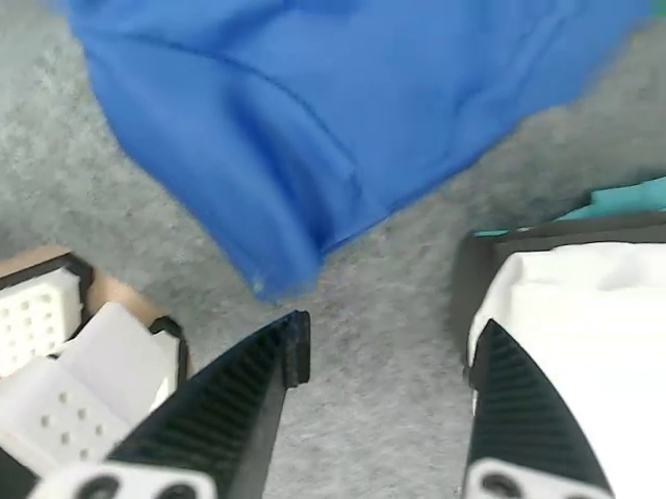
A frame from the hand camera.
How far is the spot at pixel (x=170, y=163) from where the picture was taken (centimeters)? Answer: 19.8
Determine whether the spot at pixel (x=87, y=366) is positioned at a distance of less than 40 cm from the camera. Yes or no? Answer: yes
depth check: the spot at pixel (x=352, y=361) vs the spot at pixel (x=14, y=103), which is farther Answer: spot at pixel (x=352, y=361)
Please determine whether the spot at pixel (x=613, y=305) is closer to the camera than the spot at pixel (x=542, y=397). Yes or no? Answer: no
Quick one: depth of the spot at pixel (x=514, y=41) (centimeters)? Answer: 18.3
